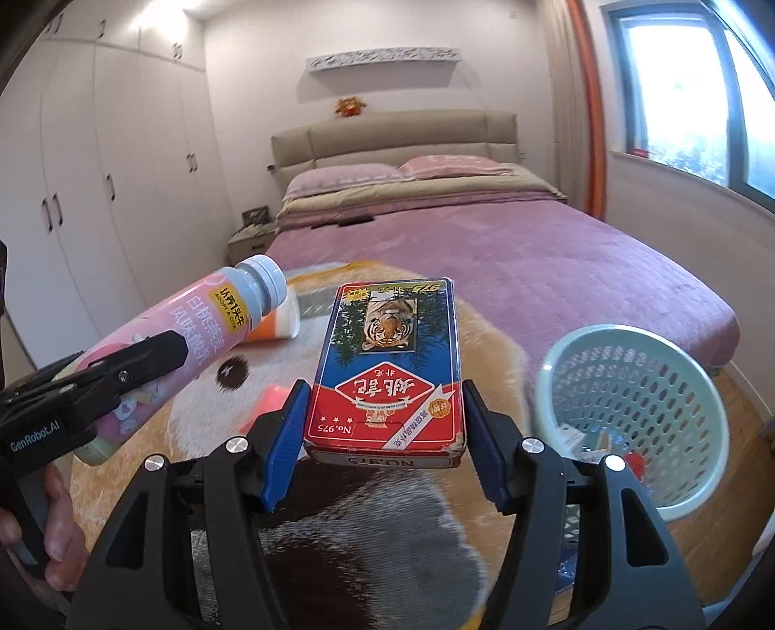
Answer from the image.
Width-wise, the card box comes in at 5.9cm.
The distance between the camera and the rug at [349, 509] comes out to 17.9cm.
